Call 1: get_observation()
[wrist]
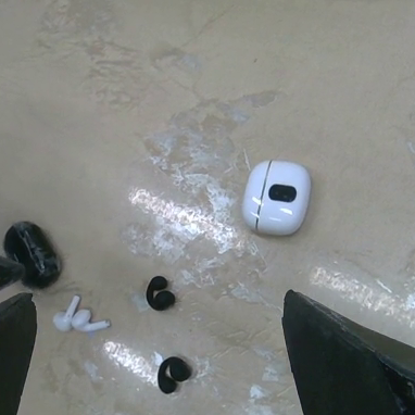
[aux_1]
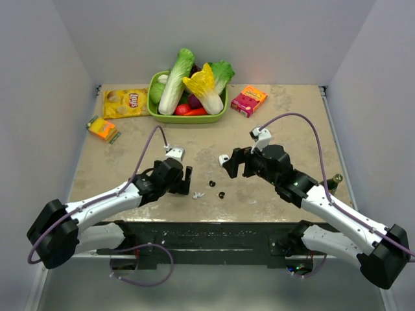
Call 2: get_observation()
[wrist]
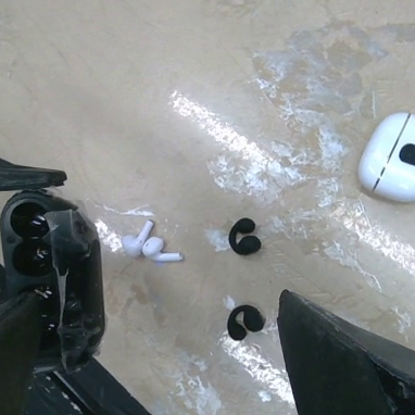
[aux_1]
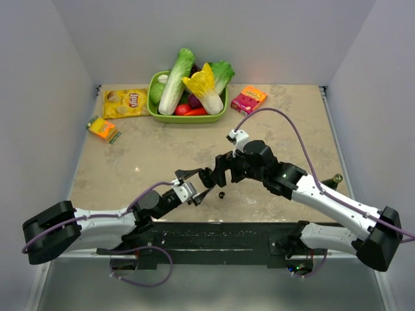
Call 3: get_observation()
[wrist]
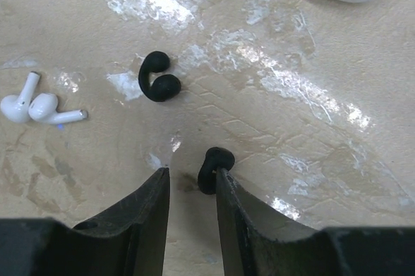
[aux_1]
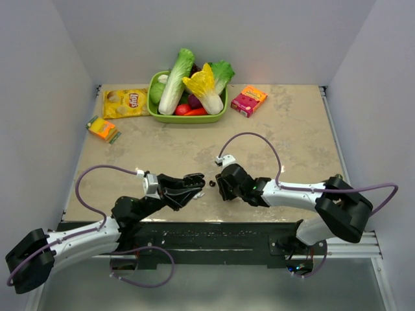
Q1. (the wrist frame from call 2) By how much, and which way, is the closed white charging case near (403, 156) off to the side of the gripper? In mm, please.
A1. Approximately 149 mm to the right.

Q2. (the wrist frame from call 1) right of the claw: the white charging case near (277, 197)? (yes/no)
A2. Yes.

